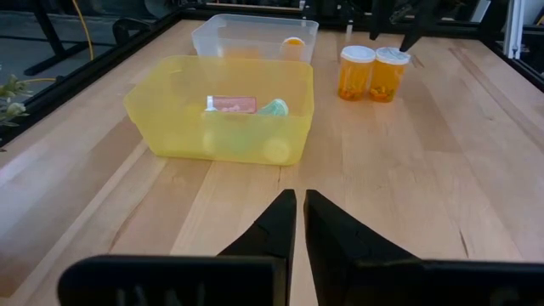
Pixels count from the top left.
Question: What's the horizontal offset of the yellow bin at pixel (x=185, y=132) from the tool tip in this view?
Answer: Left by 4.0 inches

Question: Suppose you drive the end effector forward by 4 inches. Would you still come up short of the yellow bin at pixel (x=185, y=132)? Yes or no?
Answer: Yes

